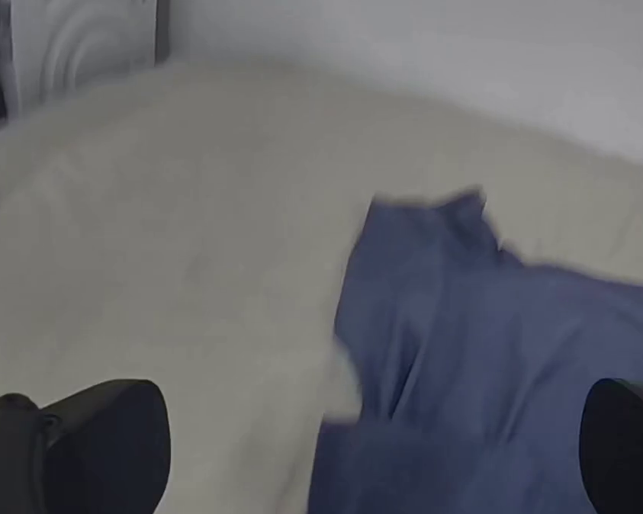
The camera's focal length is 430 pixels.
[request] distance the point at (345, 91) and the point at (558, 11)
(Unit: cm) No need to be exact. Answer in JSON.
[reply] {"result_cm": 63}
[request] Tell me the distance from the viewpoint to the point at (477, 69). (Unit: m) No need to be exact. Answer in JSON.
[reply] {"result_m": 1.08}
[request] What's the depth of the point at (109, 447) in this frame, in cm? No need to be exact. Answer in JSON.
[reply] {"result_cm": 8}
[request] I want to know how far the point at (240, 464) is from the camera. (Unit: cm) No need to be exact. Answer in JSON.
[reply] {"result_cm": 31}
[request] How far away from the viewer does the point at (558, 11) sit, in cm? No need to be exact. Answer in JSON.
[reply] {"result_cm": 91}
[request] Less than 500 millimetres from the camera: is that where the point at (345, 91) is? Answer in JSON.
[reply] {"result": false}
